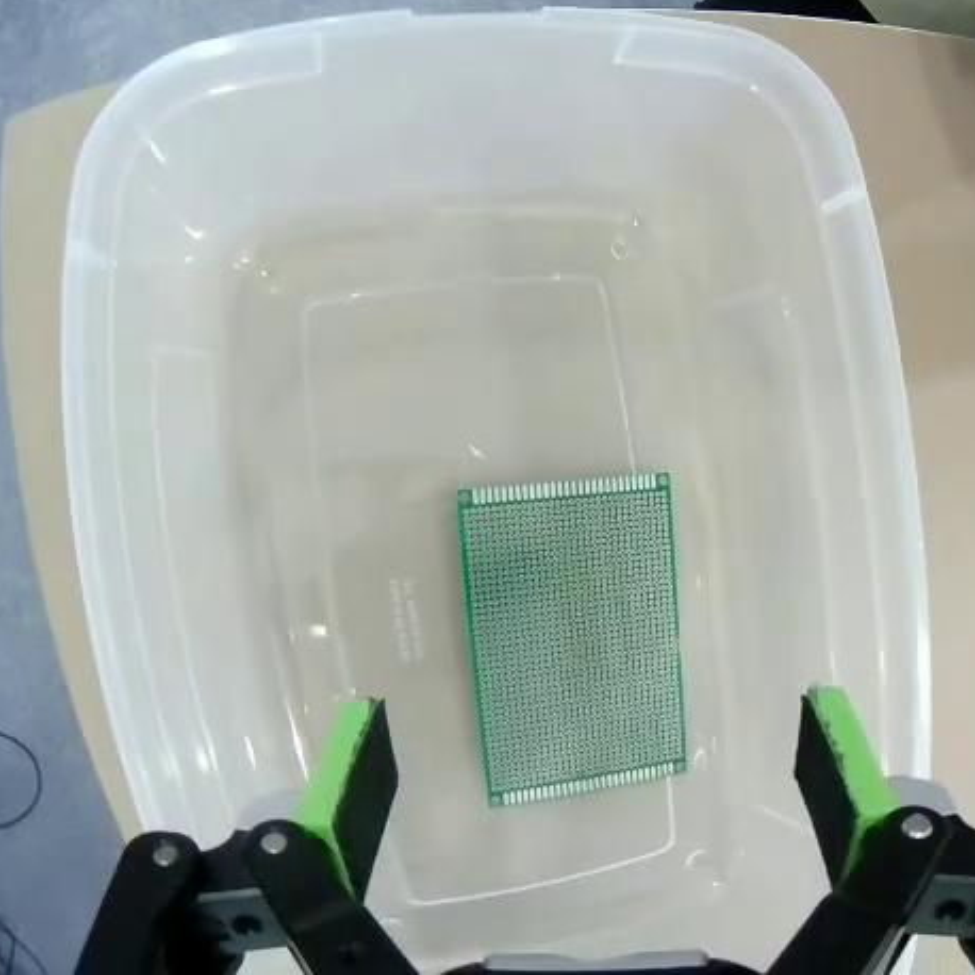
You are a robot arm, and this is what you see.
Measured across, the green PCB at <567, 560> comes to 8 centimeters.
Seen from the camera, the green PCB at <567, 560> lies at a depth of 28 centimeters.
